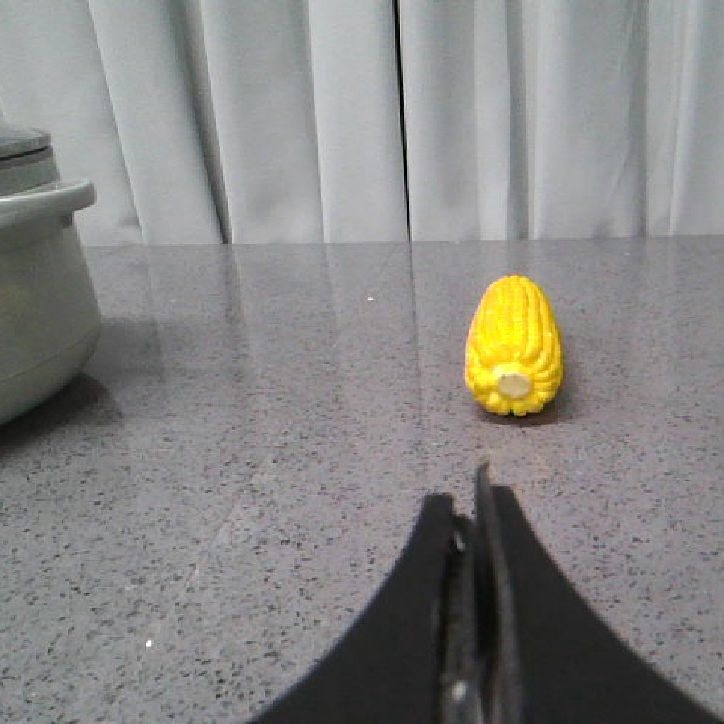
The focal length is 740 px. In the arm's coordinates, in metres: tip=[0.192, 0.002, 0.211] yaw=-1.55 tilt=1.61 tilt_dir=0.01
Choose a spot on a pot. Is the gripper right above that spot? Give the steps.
Pot: pixel (26, 285)
Going straight down, the gripper lands: below the picture
Error right in the picture: about -0.216 m
Error up in the picture: about 0.256 m
Picture right, in the arm's axes = (cos(yaw), sin(yaw)) = (cos(-1.55), sin(-1.55)) = (0.021, -1.000)
Picture up, in the arm's axes = (-sin(yaw), cos(yaw)) = (1.000, 0.021)
Move = error right * picture right + error up * picture up = -0.216 * (0.021, -1.000) + 0.256 * (1.000, 0.021) = (0.251, 0.221) m
Target = tip + move = (0.192, 0.002) + (0.251, 0.221) = (0.443, 0.223) m
Length of the move = sqrt(0.251^2 + 0.221^2) = 0.334 m
Lined up (within 0.02 m)? 0.334 >= 0.02, so no
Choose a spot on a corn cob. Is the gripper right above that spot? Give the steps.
Corn cob: pixel (513, 343)
Going straight down, the gripper lands: below the picture
Error right in the picture: about 0.020 m
Error up in the picture: about 0.255 m
Picture right, in the arm's axes = (cos(yaw), sin(yaw)) = (cos(-1.55), sin(-1.55)) = (0.021, -1.000)
Picture up, in the arm's axes = (-sin(yaw), cos(yaw)) = (1.000, 0.021)
Move = error right * picture right + error up * picture up = 0.020 * (0.021, -1.000) + 0.255 * (1.000, 0.021) = (0.255, -0.015) m
Target = tip + move = (0.192, 0.002) + (0.255, -0.015) = (0.447, -0.013) m
Length of the move = sqrt(0.255^2 + (-0.015)^2) = 0.255 m
Lined up (within 0.02 m)? 0.255 >= 0.02, so no
